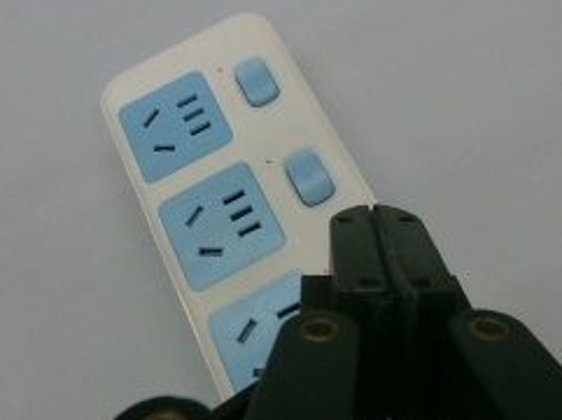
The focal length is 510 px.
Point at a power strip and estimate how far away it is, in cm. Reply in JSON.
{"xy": [199, 199], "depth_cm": 16.8}
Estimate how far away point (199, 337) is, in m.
0.155
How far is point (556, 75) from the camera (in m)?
0.201
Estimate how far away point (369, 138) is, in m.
0.201
